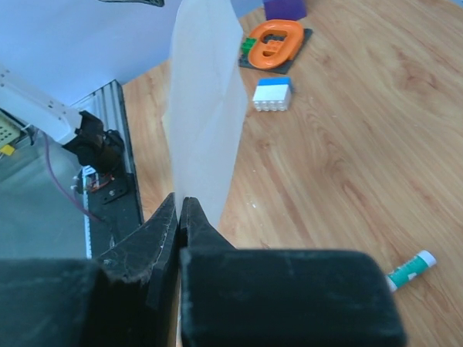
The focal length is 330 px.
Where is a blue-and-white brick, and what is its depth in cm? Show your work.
Location: (271, 99)
Edges: (254, 94), (290, 94)
Span in the image = 290 - 254 = 36 px
Actual span: about 7.1 cm
Distance from the camera = focal length * actual span / span in the image = 330 * 7.1 / 36 = 65.1 cm
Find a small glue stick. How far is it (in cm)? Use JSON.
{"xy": [424, 261], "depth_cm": 41.3}
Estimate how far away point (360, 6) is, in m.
0.70
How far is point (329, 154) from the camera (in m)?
0.56
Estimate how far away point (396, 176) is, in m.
0.50
